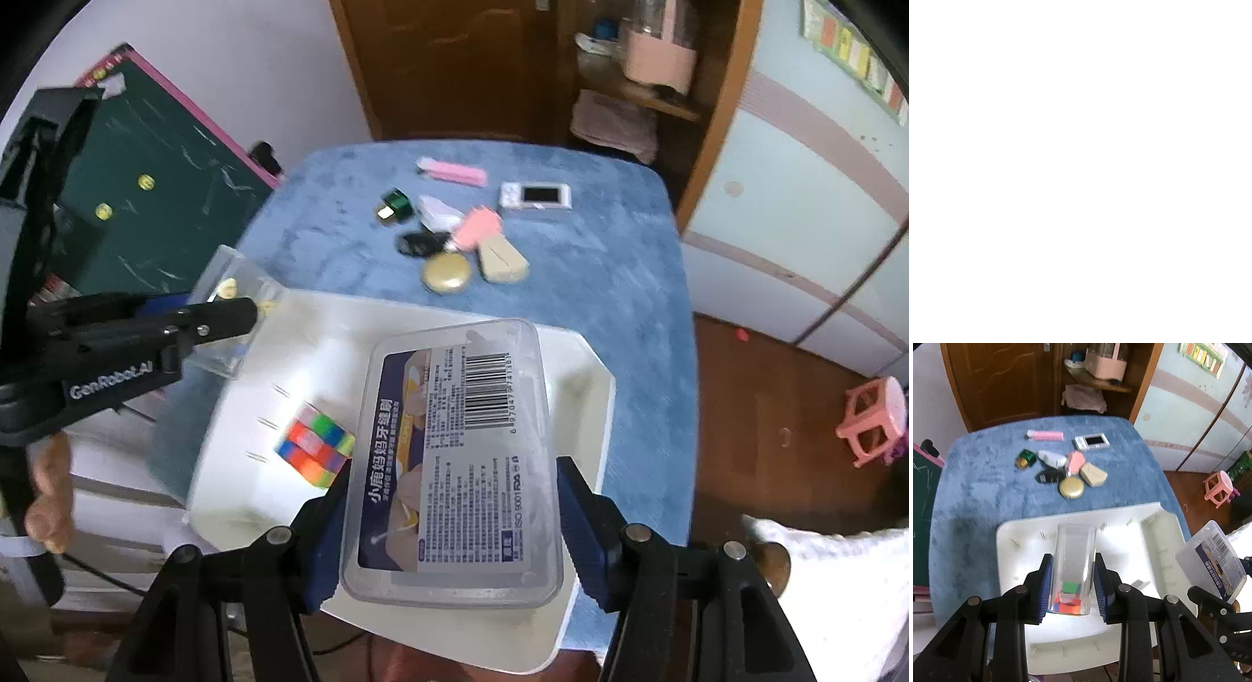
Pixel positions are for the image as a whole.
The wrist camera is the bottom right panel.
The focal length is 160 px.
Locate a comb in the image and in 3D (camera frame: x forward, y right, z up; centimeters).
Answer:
(1045, 435), at (39.9, -9.8, 21.2)

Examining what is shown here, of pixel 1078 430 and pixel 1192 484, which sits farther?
pixel 1192 484

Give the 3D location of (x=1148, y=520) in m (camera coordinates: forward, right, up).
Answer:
(0.328, 0.143, -0.016)

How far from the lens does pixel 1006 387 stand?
2.849 feet

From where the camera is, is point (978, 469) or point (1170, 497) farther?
point (1170, 497)

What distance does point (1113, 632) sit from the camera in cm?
23.7

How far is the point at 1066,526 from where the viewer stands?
0.341ft

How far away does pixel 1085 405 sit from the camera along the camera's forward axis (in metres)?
0.881

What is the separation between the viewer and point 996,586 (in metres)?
0.246

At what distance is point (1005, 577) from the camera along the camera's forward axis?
20.2 centimetres

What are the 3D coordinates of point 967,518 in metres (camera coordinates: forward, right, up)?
(0.292, -0.255, -0.011)

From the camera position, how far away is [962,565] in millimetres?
249

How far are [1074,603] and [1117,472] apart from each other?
356 mm

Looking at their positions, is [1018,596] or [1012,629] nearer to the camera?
[1012,629]

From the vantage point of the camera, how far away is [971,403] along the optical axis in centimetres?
86.3

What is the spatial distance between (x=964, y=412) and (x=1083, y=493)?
4.635ft

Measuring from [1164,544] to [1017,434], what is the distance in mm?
487

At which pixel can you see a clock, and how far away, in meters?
(1092, 441), 0.405 meters

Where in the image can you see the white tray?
(1123,523)
